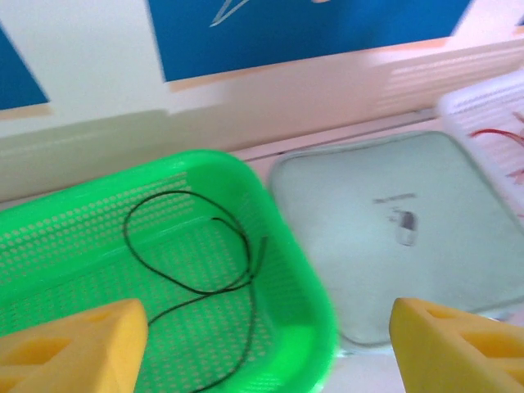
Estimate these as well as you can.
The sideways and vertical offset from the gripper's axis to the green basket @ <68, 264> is 8.9 inches left and 6.2 inches down.
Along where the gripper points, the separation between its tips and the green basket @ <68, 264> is 8.9 inches.
